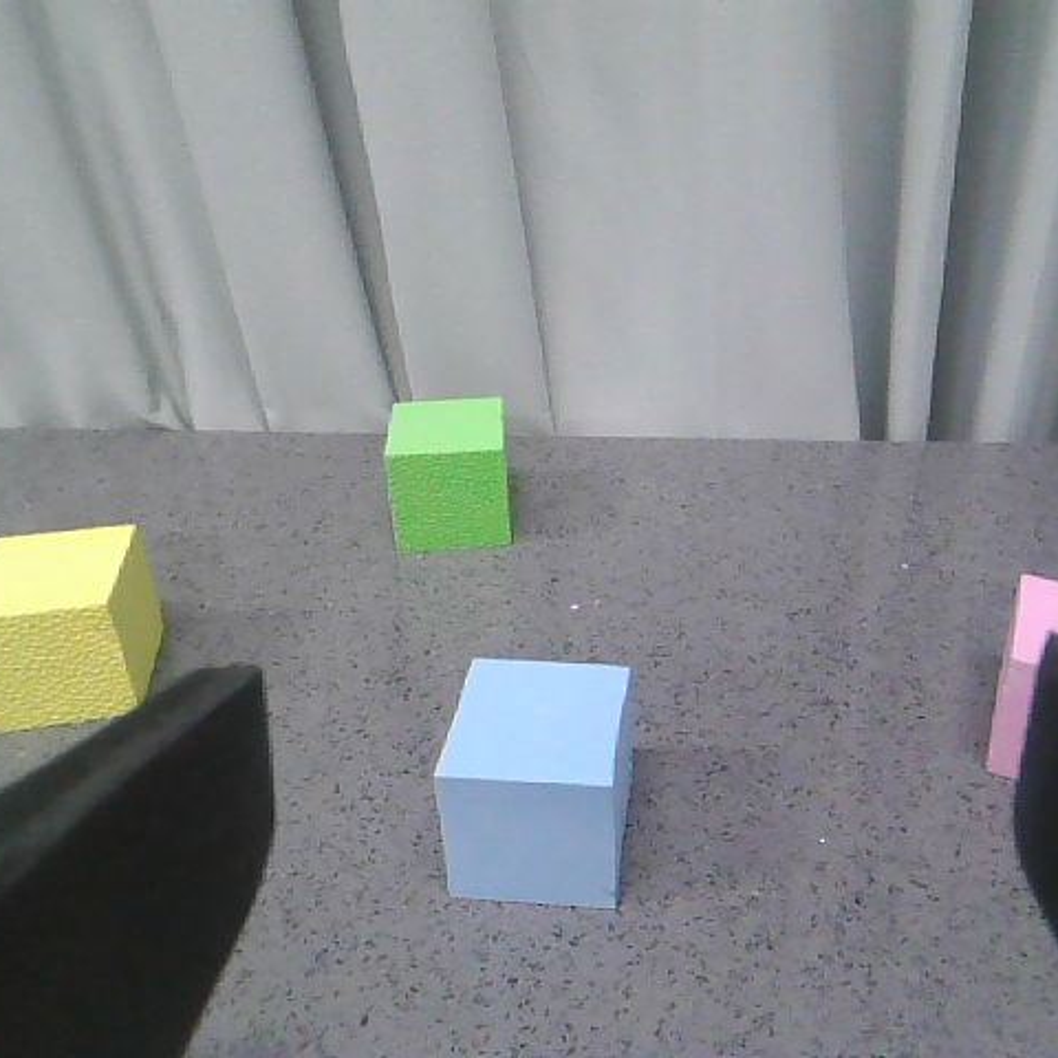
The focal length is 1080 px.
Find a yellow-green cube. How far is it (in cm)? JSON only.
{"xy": [58, 618], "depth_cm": 44.1}
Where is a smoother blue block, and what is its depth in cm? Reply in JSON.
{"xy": [534, 770], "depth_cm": 36.0}
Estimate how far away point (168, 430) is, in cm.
70.7
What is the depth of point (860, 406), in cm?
69.4
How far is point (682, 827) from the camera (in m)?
0.417
